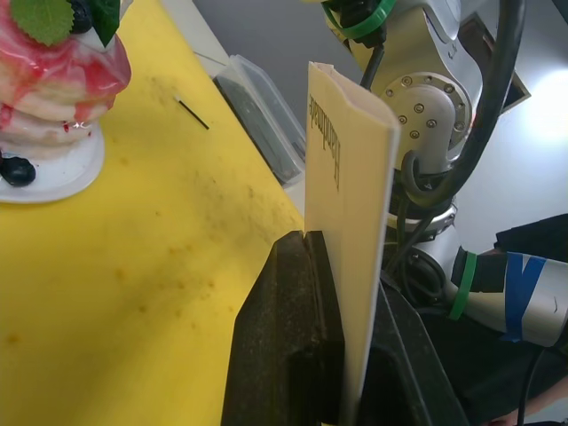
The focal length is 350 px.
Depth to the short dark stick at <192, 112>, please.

roughly 344mm

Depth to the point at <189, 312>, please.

roughly 204mm

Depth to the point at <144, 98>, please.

roughly 285mm

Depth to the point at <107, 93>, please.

roughly 155mm

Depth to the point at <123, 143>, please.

roughly 233mm

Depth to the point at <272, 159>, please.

roughly 476mm

